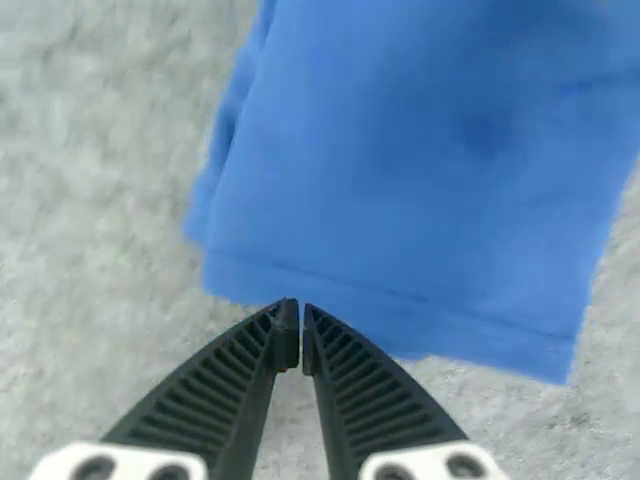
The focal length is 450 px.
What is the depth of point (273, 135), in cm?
16.5
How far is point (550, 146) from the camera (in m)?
0.172
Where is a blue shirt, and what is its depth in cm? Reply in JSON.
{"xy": [430, 170], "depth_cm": 17.1}
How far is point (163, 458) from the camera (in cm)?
7.3
